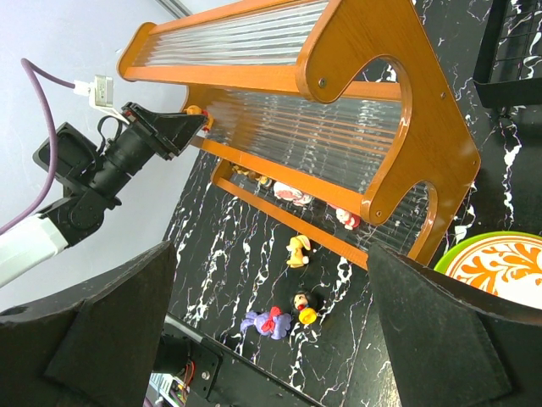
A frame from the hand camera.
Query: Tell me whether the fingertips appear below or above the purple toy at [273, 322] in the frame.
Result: above
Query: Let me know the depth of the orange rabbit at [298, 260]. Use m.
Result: ~0.517m
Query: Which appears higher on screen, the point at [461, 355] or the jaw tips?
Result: the jaw tips
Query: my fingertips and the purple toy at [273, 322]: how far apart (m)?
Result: ~0.365m
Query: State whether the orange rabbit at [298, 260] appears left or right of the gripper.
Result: right
